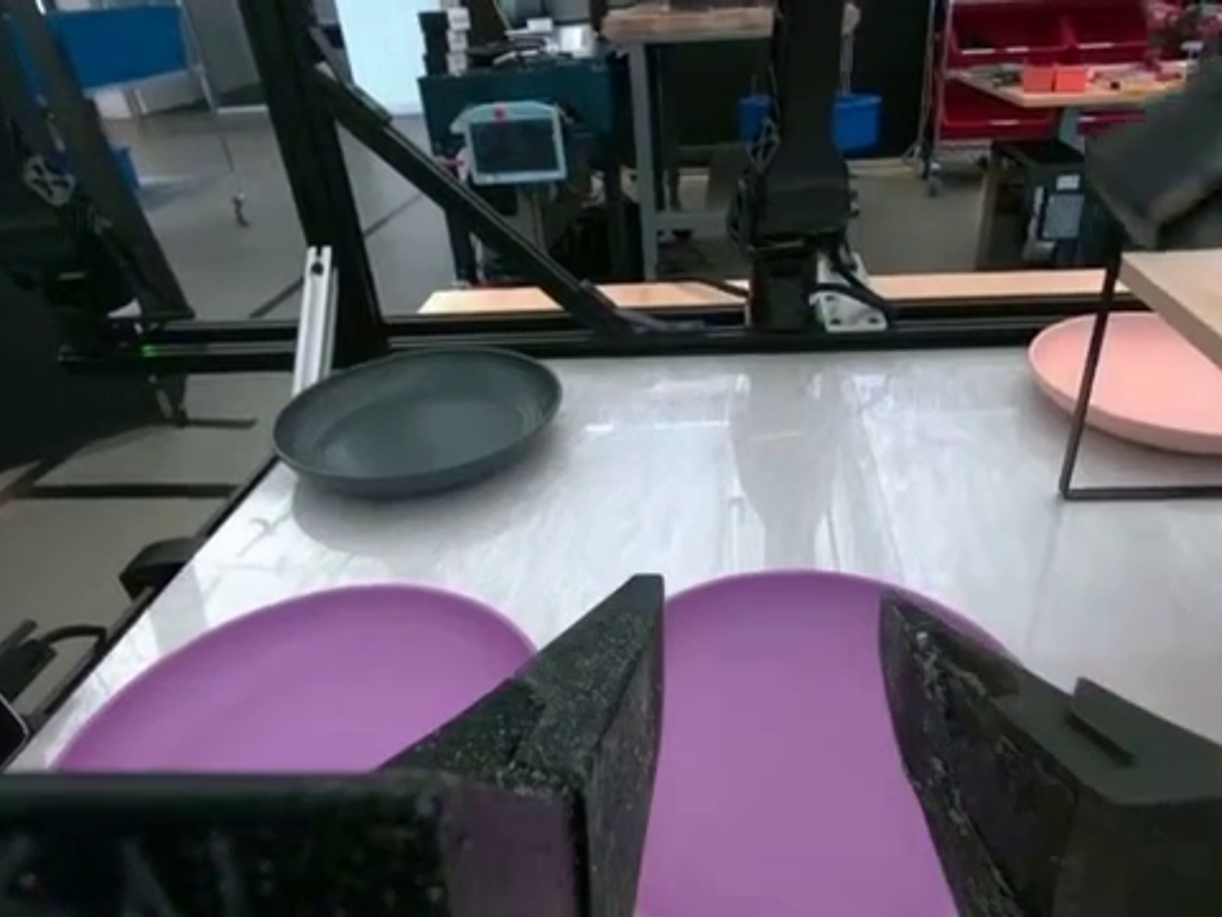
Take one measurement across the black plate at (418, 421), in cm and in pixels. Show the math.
Physical span ≈ 19.1 cm
Edges: (275, 441), (558, 405)
Span in pixels = sqrt((558 - 275)^2 + (441 - 405)^2) = 285 px
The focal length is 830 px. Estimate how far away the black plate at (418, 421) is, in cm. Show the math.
Distance = focal length * physical span / span in pixels = 830 * 19.1 / 285 = 55.6 cm
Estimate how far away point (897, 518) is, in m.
0.476
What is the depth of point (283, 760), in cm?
34.2
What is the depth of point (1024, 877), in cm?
6.8
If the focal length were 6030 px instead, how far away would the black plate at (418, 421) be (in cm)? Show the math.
Distance = focal length * physical span / span in pixels = 6030 * 19.1 / 285 = 404.1 cm
